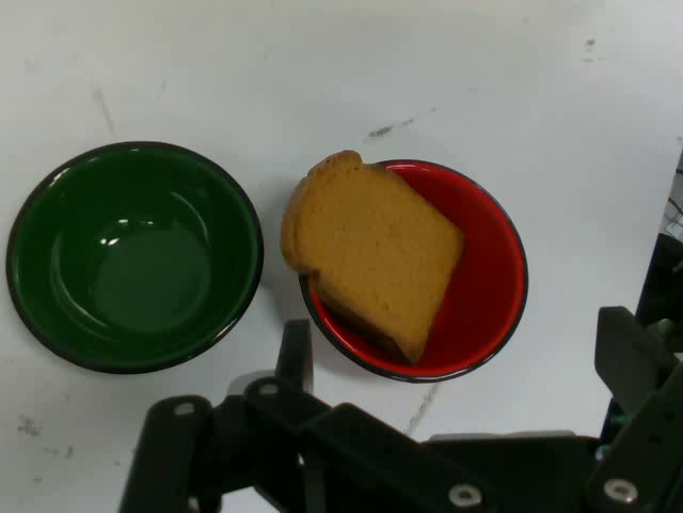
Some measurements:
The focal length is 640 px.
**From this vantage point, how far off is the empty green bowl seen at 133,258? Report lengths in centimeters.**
39.4 centimeters

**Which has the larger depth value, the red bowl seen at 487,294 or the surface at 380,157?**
the surface at 380,157

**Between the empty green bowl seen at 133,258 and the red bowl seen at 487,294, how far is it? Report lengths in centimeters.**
21.5 centimeters

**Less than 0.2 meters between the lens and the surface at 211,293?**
no

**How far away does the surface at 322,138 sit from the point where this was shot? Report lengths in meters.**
0.460 meters

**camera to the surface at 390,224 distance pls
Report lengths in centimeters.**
37.9 centimeters

